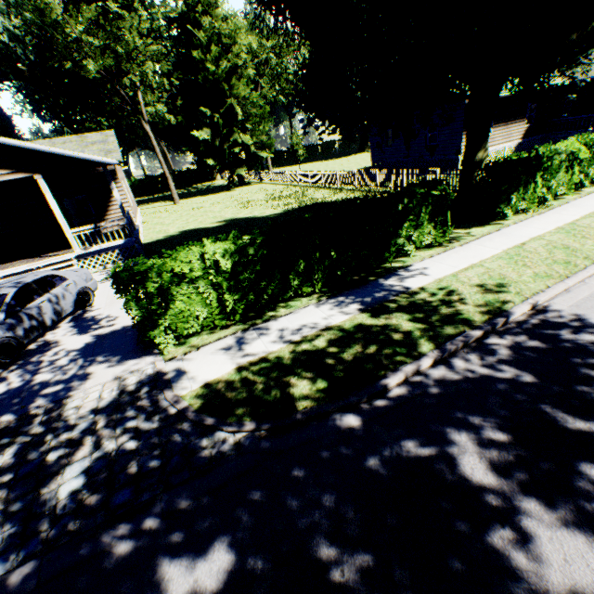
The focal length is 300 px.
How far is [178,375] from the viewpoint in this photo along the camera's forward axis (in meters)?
6.06

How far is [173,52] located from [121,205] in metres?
30.5

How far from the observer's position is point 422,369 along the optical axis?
17.1ft

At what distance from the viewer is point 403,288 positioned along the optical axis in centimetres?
770

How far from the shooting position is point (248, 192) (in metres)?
31.9

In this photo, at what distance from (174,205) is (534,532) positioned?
3632cm

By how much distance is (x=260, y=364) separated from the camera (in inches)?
233

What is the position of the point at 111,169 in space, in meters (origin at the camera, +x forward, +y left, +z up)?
(17.44, 10.87, 7.49)

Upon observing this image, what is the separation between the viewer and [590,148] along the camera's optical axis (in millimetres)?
11844

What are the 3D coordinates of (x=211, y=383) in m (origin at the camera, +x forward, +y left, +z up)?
(5.66, 1.64, -1.65)

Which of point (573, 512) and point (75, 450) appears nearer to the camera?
point (573, 512)

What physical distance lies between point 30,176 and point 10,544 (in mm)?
14684

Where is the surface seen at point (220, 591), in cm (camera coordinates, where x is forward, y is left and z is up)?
(299, 77, -297)

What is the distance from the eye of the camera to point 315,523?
338 centimetres

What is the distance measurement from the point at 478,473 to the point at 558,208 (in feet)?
39.2

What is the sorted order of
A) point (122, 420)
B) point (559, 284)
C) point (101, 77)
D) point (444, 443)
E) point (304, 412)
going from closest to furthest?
point (444, 443)
point (304, 412)
point (122, 420)
point (559, 284)
point (101, 77)

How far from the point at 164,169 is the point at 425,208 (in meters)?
31.5

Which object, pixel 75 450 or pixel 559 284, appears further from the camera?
pixel 559 284

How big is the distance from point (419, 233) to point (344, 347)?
5494 millimetres

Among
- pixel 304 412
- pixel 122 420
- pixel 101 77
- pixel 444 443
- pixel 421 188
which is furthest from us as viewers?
pixel 101 77

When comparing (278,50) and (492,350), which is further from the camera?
(278,50)

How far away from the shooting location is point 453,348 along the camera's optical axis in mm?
5434

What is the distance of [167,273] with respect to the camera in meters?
6.41
